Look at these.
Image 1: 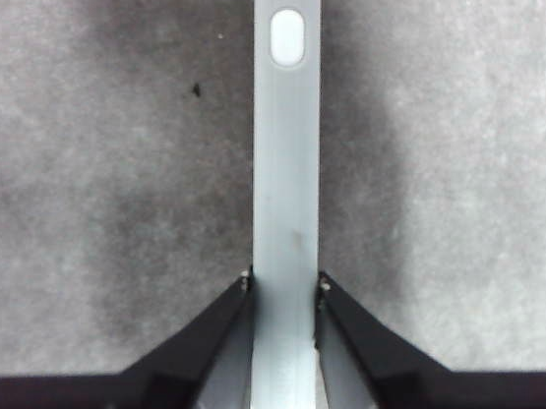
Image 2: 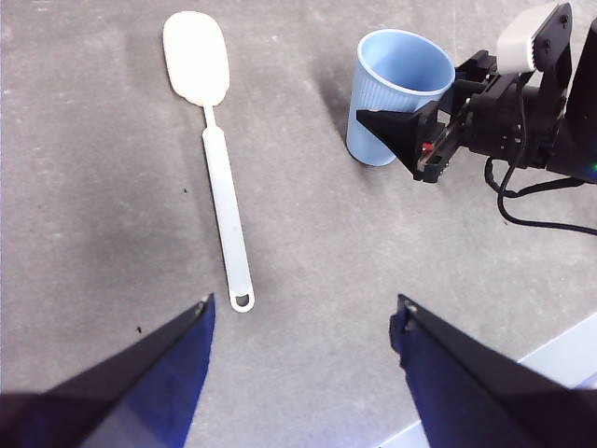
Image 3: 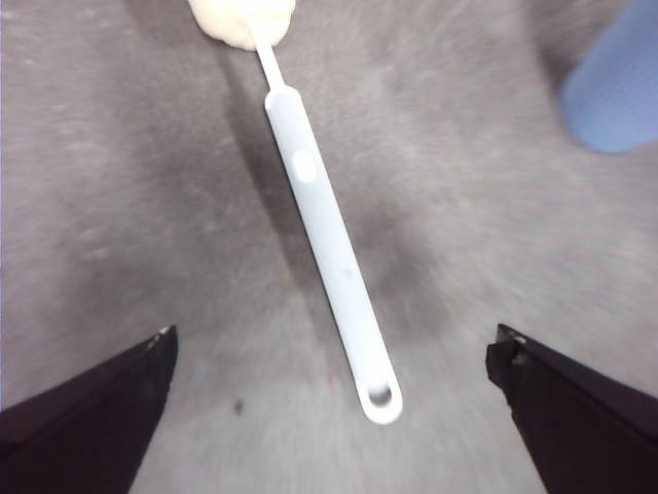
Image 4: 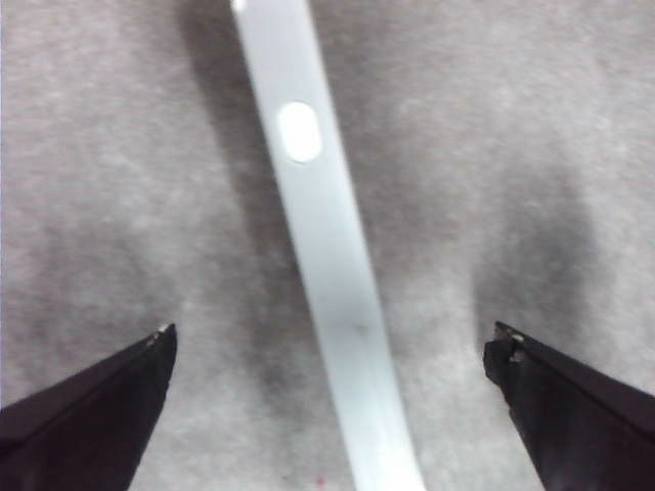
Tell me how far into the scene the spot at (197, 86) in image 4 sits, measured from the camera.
143 mm.
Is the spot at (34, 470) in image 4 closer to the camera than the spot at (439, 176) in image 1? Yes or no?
Yes.
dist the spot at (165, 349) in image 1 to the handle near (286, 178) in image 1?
51 mm.
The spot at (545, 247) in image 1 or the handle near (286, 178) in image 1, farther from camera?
The spot at (545, 247) in image 1.
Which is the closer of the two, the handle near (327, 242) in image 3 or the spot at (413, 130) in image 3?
The handle near (327, 242) in image 3.
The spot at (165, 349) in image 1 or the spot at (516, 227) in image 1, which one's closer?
The spot at (165, 349) in image 1.
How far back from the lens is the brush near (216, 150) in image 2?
382 mm.
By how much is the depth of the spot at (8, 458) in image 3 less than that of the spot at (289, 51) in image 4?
54 mm.
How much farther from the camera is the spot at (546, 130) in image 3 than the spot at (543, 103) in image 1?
127 mm.
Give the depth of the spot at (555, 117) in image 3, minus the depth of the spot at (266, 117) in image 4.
155 mm.
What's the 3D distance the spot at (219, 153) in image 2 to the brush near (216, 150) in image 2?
3 mm.
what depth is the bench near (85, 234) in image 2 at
330 mm.
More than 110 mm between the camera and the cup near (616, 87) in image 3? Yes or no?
Yes.
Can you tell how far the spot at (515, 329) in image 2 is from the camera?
422 mm.
